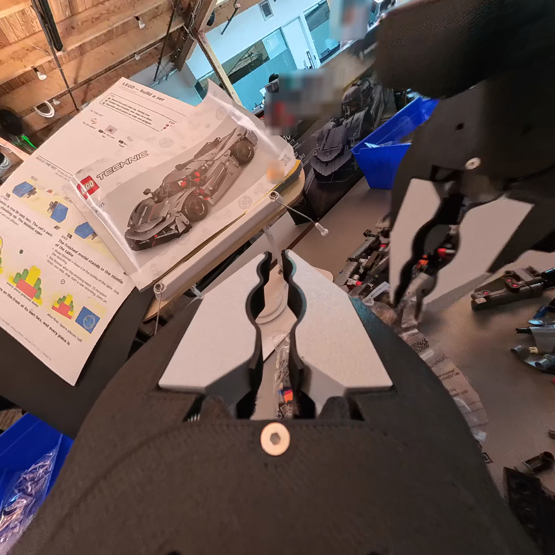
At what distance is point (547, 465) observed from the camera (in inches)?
6.24

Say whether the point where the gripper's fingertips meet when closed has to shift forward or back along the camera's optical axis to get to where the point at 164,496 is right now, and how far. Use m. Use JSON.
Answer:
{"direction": "back", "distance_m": 0.110}

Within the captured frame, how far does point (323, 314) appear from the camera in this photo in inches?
3.41

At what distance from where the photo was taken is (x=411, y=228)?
0.17 metres

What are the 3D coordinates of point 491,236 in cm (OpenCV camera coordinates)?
(12.3, -2.3, 13.4)

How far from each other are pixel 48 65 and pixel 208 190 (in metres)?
6.38

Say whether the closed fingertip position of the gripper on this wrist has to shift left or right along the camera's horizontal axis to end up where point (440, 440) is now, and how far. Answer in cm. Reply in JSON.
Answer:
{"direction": "right", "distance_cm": 3.7}

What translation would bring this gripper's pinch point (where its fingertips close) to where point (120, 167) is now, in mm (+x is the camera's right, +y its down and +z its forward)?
(-216, -136, 168)

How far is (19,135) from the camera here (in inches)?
162.66

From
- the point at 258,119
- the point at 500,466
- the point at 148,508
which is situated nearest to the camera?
the point at 148,508

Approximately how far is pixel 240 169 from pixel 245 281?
276 millimetres

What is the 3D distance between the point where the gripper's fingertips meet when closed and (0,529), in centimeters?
58.7

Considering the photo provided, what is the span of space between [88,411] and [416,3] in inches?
17.46

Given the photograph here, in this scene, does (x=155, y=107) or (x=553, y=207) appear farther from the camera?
(x=155, y=107)

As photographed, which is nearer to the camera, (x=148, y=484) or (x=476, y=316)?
(x=148, y=484)

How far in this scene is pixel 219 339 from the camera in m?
0.08

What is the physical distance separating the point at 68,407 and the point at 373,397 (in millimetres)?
408

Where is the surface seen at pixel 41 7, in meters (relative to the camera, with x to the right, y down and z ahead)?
(-2.798, -3.192, 2.757)

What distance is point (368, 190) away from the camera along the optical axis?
56.0cm

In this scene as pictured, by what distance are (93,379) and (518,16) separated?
1.412 feet

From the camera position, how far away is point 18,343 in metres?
0.32

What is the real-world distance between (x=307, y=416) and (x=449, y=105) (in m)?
0.30

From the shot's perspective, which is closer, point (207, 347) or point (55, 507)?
point (55, 507)

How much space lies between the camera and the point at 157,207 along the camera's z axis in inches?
12.09

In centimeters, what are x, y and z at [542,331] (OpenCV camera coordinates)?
(23.3, 4.7, 20.4)

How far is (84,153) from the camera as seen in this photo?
36.2 cm

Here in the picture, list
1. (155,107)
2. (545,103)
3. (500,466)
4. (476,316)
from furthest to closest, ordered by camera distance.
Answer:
(155,107) → (476,316) → (500,466) → (545,103)
